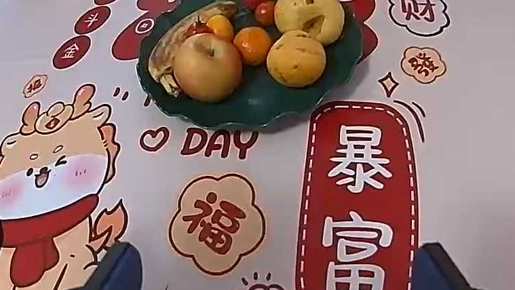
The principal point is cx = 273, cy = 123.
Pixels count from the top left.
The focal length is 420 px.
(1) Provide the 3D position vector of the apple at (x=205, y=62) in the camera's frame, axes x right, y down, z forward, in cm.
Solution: [-6.4, -6.6, 36.7]
